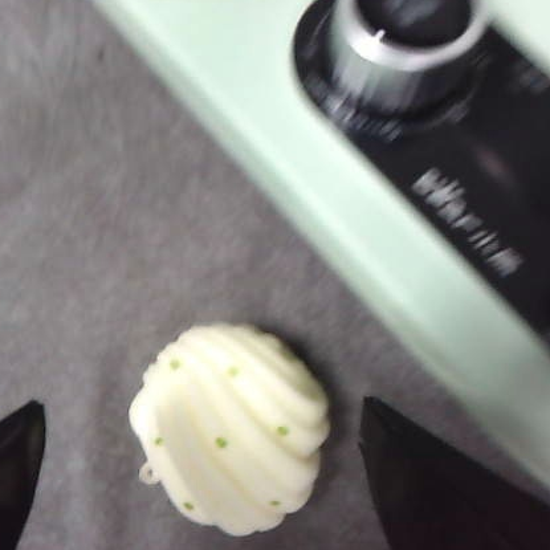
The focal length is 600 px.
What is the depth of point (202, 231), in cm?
20.3
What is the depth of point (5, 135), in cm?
21.8
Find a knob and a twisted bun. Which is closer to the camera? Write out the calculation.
Knob: pixel (407, 27), depth: about 13.2 cm
Twisted bun: pixel (231, 427), depth: about 15.5 cm
Compare the depths: 13.2 < 15.5
Answer: knob
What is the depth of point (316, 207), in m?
0.145
